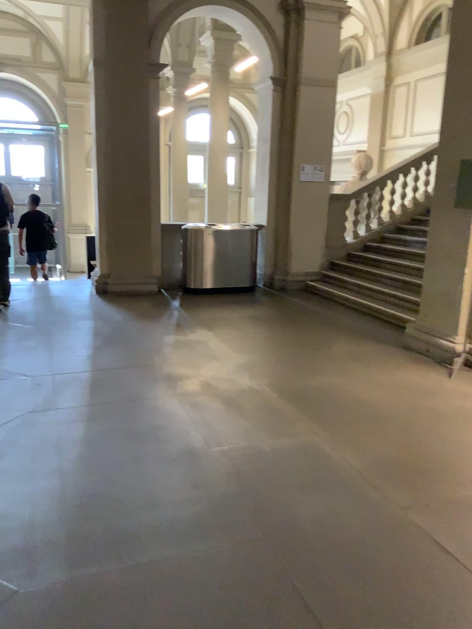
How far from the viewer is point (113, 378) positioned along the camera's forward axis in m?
4.20

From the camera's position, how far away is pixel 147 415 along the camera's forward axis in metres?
3.54

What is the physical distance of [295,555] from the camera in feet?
7.27

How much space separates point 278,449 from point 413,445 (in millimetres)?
855

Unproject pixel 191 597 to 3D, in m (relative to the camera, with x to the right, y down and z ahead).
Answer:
(-0.16, 1.09, 1.96)

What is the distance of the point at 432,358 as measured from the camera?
486 cm

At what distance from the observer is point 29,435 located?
126 inches

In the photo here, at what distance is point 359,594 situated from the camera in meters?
2.01

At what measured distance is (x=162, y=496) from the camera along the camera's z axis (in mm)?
2605

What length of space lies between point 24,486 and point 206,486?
36.3 inches

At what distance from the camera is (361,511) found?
2.54 metres

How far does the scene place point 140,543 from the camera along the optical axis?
7.41ft

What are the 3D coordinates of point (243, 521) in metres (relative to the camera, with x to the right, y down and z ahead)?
(0.04, 0.99, 2.43)

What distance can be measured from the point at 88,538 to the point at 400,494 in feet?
5.09

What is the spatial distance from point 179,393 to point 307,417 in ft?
3.27

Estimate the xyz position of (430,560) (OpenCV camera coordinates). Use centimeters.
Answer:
(83, 107, 221)

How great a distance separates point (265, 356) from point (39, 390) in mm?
2000
